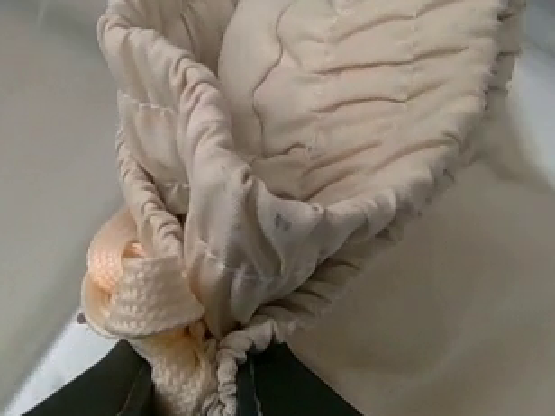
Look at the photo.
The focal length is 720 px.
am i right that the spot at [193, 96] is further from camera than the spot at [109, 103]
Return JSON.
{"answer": false}
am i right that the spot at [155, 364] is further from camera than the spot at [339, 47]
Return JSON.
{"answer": false}
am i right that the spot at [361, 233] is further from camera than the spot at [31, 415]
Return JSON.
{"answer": true}
